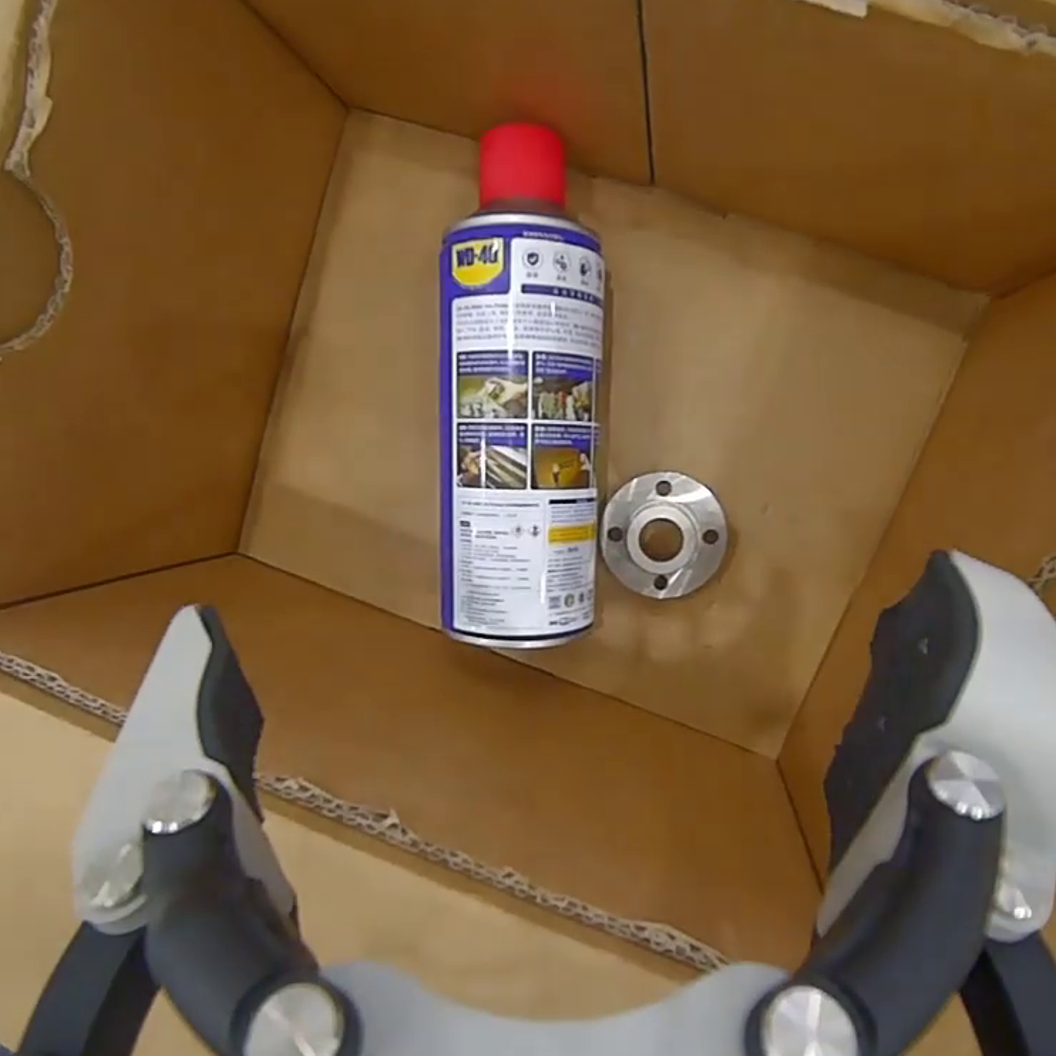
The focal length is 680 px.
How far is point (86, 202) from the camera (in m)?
0.20
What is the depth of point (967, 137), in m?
0.17
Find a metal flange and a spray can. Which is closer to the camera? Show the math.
Metal flange: at (666, 540), depth ≈ 30.8 cm
Spray can: at (524, 416), depth ≈ 25.0 cm
Depths: 25.0 < 30.8
Answer: spray can
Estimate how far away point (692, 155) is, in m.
0.24
